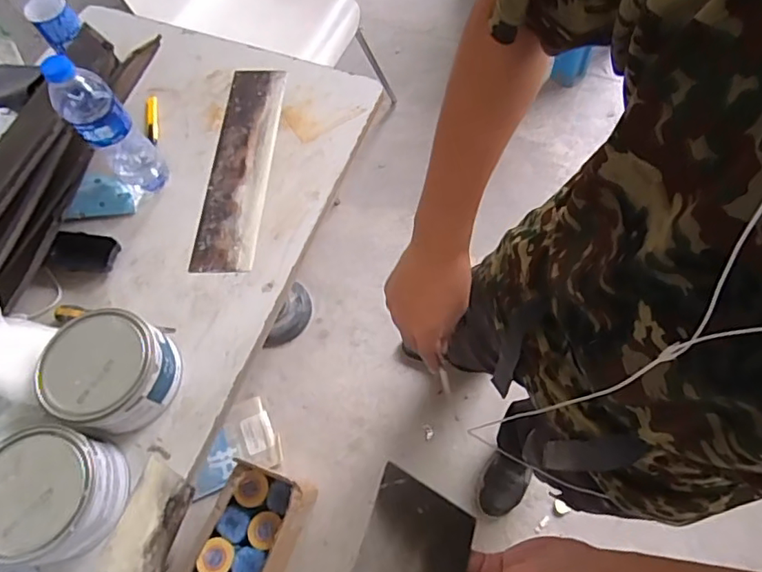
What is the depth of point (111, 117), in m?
0.67
